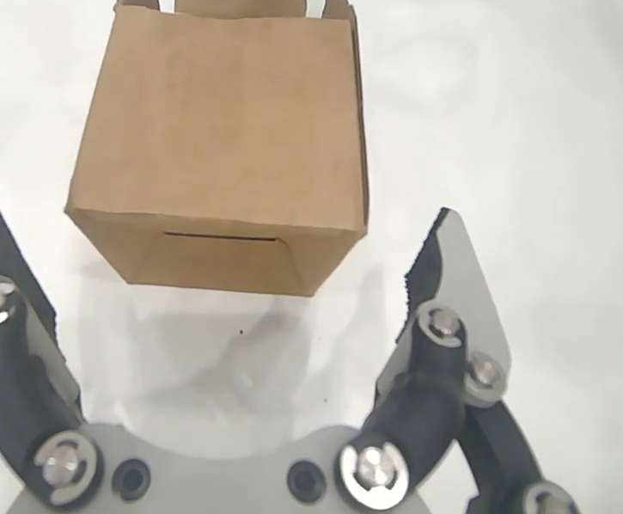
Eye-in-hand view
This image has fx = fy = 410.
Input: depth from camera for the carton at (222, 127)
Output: From the lens, the carton at (222, 127) is about 11.0 centimeters away.
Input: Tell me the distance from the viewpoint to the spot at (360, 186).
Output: The spot at (360, 186) sits 10.8 centimeters from the camera.
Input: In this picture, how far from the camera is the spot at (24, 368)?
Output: The spot at (24, 368) lies at roughly 6.4 centimeters from the camera.
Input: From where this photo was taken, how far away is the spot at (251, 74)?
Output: The distance from the camera to the spot at (251, 74) is 11.8 centimeters.
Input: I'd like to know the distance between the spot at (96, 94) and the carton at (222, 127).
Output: The distance separating the spot at (96, 94) and the carton at (222, 127) is roughly 4.0 centimeters.
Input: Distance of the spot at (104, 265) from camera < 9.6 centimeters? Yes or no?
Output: no
